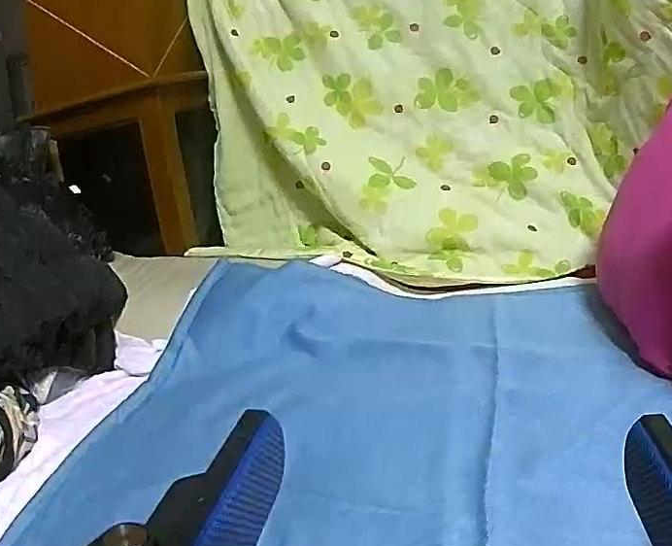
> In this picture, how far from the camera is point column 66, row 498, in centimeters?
~61.5cm.
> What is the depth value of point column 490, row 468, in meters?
~0.541m.
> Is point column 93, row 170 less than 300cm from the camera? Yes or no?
Yes.
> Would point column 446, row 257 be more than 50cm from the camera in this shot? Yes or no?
Yes.
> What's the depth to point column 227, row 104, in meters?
~1.330m.
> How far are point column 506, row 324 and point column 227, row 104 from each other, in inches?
~33.1in.
